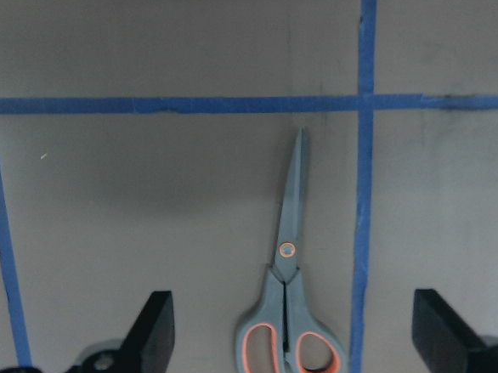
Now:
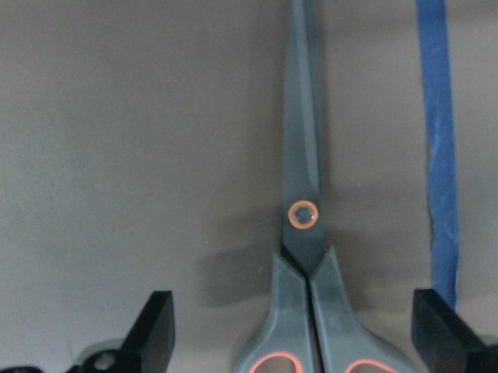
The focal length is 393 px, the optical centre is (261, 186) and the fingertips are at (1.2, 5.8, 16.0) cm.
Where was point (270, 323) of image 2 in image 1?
[261, 306]
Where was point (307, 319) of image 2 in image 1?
[282, 306]
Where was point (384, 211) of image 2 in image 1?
[330, 252]
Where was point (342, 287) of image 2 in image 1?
[303, 292]
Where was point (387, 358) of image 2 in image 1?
[322, 332]
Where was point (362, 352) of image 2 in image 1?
[309, 327]
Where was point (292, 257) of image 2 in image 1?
[278, 271]
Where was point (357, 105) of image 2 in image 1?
[322, 196]
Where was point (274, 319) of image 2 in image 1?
[264, 304]
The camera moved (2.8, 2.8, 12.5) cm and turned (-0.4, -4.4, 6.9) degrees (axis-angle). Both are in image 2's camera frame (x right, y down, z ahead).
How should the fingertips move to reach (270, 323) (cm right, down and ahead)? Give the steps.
In image 1: (261, 306)
Lens distortion: small
Corrected for the turn = (261, 306) rotated by (0.4, 4.4, -6.9) degrees = (305, 301)
Parallax in x = 305 - 270 = 35 px
Pixels from centre = 305 - 261 = 44 px
Depth = (focal length · move right - pixels from centre · move ahead) / parallax = (393 · 2.8 - 44 · 12.5) / 35 = (1100.4 - 550) / 35 = 550.4 / 35 = 15.7 cm
Right of the camera = (x - centre x) · depth / focal length = (270 - 261) · 15.7 / 393 = 0.4 cm
Down from the camera = (y - centre y) · depth / focal length = (323 - 186) · 15.7 / 393 = 5.5 cm
Offset = (right, down, depth) - fingertips = (0.4, 5.5, 15.7) - (1.2, 5.8, 16.0) = (-0.8, -0.3, -0.3) cm
Between the fingers? yes
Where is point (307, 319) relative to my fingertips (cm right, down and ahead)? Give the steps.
In image 1: (282, 306)
Lens distortion: small, but there's too little parallax to triangulate reliably
Estimated depth ≈ 15.3 cm
Right of the camera = (x - centre x) · depth / focal length = (307 - 261) · 15.3 / 393 = 1.8 cm
Down from the camera = (y - centre y) · depth / focal length = (319 - 186) · 15.3 / 393 = 5.2 cm
Offset = (right, down, depth) - fingertips = (1.8, 5.2, 15.3) - (1.2, 5.8, 16.0) = (0.6, -0.6, -0.7) cm
Between the fingers? yes
